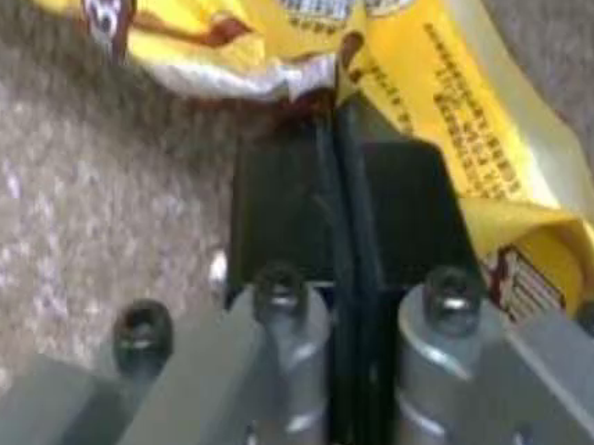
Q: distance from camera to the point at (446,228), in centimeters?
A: Looks like 11.0 centimeters.
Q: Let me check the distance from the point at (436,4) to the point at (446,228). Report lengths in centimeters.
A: Roughly 3.9 centimeters.
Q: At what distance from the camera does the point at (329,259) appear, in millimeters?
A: It's about 104 millimeters away.
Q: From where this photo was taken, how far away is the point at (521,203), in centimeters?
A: The depth is 13.2 centimeters.
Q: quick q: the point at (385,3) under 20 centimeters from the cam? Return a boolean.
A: true
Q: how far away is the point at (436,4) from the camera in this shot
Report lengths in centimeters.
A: Maybe 13.1 centimeters.
